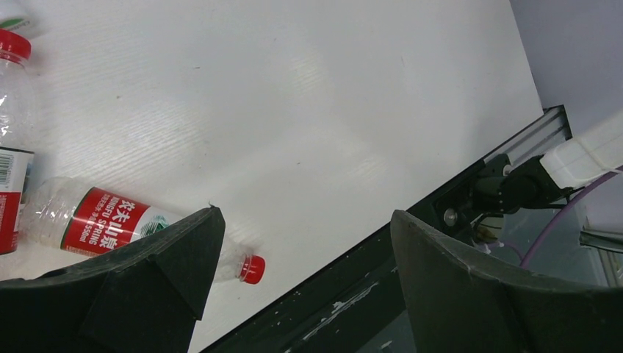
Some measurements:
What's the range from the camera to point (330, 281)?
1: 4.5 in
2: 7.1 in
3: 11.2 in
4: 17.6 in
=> 4
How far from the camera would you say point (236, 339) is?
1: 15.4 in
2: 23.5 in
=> 1
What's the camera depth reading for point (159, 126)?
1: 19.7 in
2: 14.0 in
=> 2
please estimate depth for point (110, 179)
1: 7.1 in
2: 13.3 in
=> 2
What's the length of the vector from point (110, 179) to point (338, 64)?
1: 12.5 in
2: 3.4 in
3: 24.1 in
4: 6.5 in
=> 1
